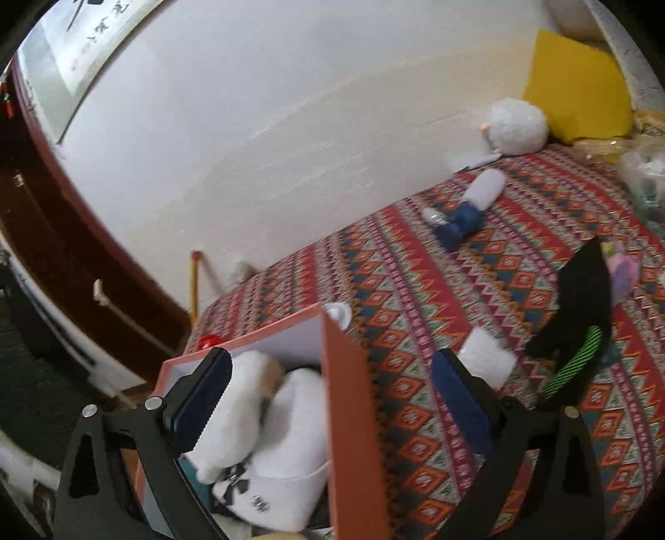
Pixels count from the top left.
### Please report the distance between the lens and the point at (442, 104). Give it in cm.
41.3 cm

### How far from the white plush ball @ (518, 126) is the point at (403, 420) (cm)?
65.0 cm

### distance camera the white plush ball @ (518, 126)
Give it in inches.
15.6 in

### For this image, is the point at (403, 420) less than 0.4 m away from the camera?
Yep

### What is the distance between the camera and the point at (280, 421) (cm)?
24.4 cm

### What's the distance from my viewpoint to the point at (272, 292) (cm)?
54.1 cm

